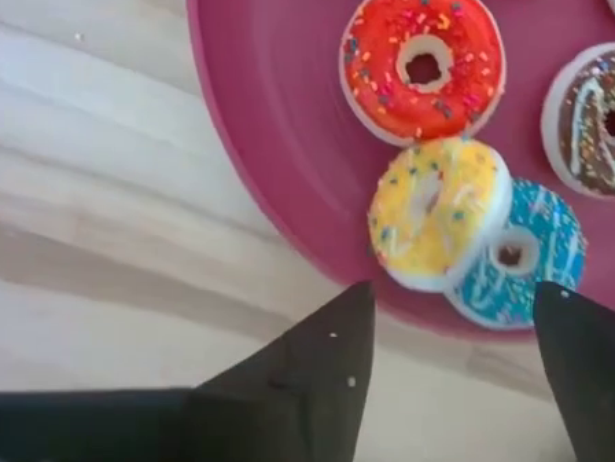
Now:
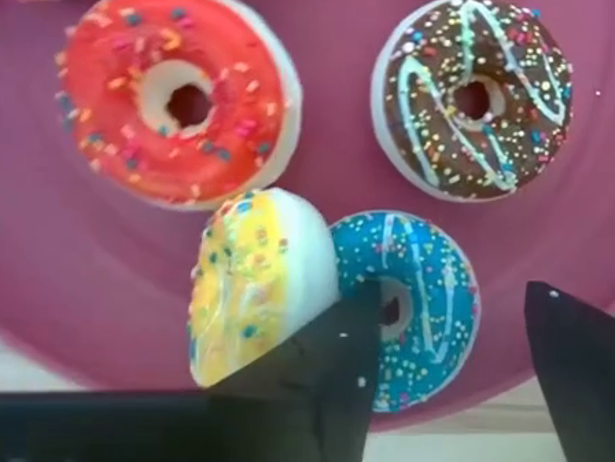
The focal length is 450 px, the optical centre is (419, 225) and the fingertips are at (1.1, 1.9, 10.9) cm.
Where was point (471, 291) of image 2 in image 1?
[584, 259]
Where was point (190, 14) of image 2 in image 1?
[462, 9]
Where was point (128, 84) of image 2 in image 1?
[399, 43]
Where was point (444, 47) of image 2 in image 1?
out of view
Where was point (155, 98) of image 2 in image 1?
[405, 57]
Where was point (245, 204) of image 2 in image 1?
[470, 147]
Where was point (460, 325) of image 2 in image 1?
[572, 280]
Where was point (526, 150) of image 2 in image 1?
out of view
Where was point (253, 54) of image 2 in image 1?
[492, 50]
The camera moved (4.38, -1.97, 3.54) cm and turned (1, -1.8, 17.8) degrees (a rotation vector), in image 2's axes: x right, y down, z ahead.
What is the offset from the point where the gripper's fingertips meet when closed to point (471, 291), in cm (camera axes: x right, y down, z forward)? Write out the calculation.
In image 1: (584, 259)
Lens distortion: small
Without the rotation = (584, 259) rotated by (-1, 1.8, -17.8) degrees = (604, 212)
Shift in x = 604 − 471 = 133 px
Pixels from centre = 604 − 419 = 185 px
Depth = (focal length × move right − pixels from centre × move ahead) ÷ shift = (450 × 4.38 − 185 × 3.54) ÷ 133 = (1971 − 654.9) ÷ 133 = 1316.1 ÷ 133 = 9.9 cm
Right of the camera = (x − centre x) × depth ÷ focal length = (471 − 419) × 9.9 ÷ 450 = 1.1 cm
Down from the camera = (y − centre y) × depth ÷ focal length = (291 − 225) × 9.9 ÷ 450 = 1.5 cm
Offset = (right, down, depth) − fingertips = (1.1, 1.5, 9.9) − (1.1, 1.9, 10.9) = (0.0, -0.4, -1.0) cm
Between the fingers? yes
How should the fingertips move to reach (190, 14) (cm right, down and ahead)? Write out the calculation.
In image 1: (462, 9)
Lens distortion: small
Without the rotation = (462, 9) rotated by (-1, 1.8, -17.8) degrees = (409, 13)
Shift in x = 409 − 190 = 219 px
Pixels from centre = 409 − 419 = -10 px
Depth = (focal length × move right − pixels from centre × move ahead) ÷ shift = (450 × 4.38 − (-10) × 3.54) ÷ 219 = (1971 − (-35.4)) ÷ 219 = 2006.4 ÷ 219 = 9.2 cm
Right of the camera = (x − centre x) × depth ÷ focal length = (190 − 419) × 9.2 ÷ 450 = -4.7 cm
Down from the camera = (y − centre y) × depth ÷ focal length = (14 − 225) × 9.2 ÷ 450 = -4.3 cm
Offset = (right, down, depth) − fingertips = (-4.7, -4.3, 9.2) − (1.1, 1.9, 10.9) = (-5.8, -6.2, -1.7) cm
Between the fingers? no
